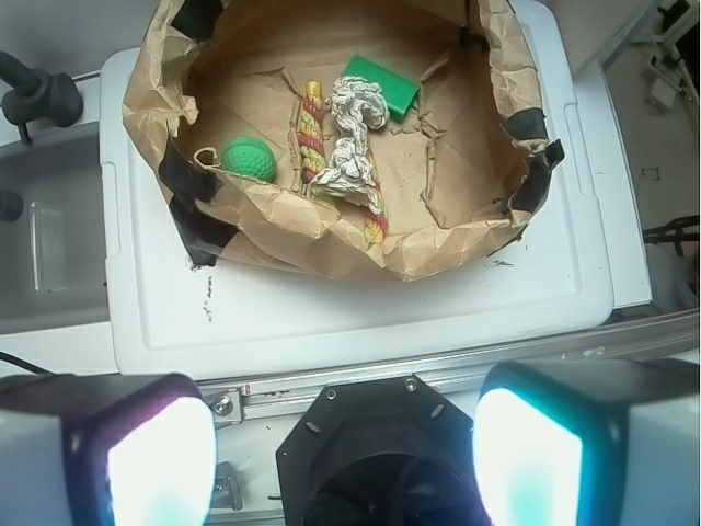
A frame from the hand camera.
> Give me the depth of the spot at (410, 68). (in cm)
30.5 cm
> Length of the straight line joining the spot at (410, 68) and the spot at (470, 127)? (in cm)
7.3 cm
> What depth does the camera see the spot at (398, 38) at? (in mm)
305 mm
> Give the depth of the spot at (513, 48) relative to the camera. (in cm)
19.8 cm
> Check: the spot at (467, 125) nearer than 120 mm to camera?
no
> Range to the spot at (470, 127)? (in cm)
29.8 cm
